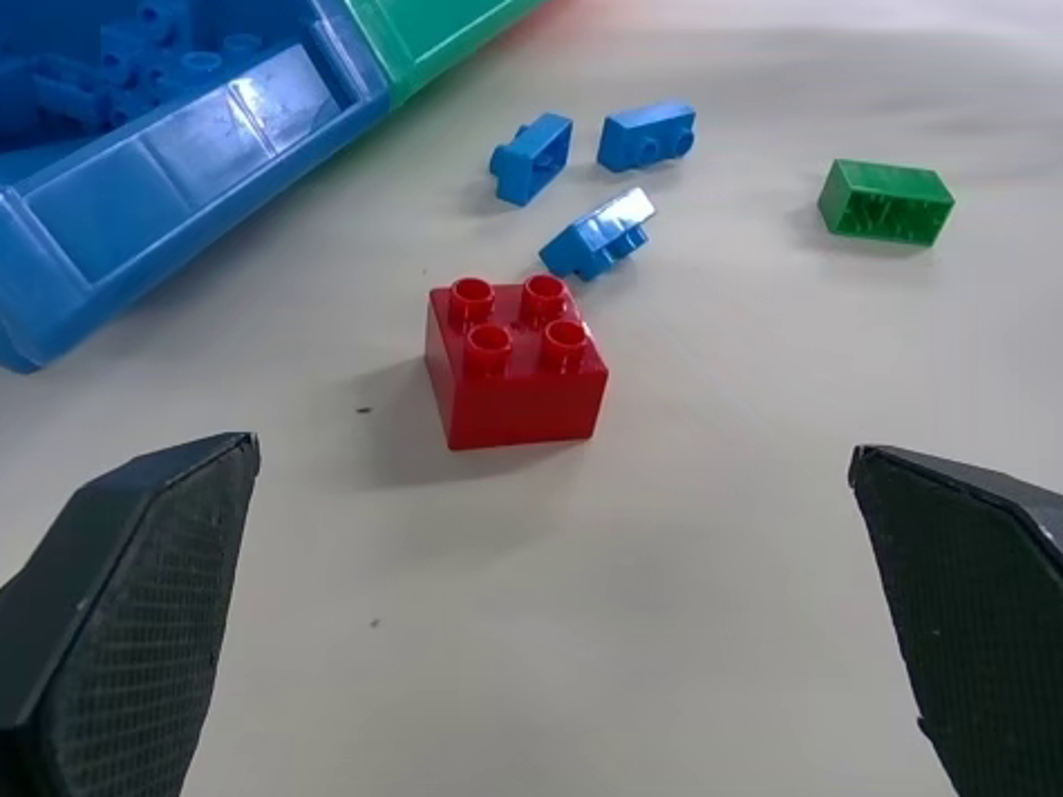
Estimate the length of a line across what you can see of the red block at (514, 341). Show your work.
Real size ≈ 3.5 cm
Endpoints: (510, 286), (523, 444)
Apparent size = √((523 - 510)² + (444 - 286)²) = 159 px
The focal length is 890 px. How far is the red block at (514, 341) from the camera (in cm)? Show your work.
Depth = focal length · real size / apparent size = 890 · 3.5 / 159 = 19.6 cm
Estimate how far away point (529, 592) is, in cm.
15.9
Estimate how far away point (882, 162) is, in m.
0.291
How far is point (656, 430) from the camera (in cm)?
19.2
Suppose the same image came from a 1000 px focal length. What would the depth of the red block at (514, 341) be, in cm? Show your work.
Depth = focal length · real size / apparent size = 1000 · 3.5 / 159 = 22.0 cm
